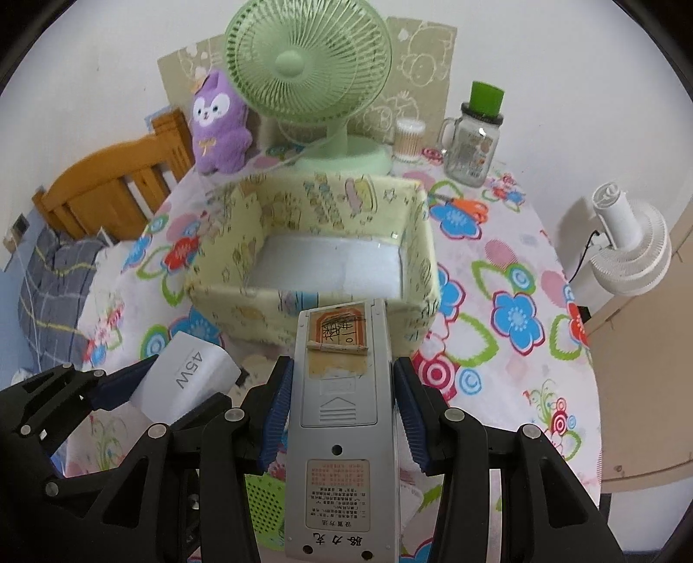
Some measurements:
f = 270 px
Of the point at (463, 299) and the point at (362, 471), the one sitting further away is the point at (463, 299).
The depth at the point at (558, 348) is 10 inches.
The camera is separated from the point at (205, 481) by 2 inches.
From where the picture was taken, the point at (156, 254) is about 14 inches away.
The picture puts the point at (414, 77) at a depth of 14 inches.
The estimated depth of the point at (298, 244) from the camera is 13 inches.
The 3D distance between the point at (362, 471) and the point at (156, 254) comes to 17 inches.
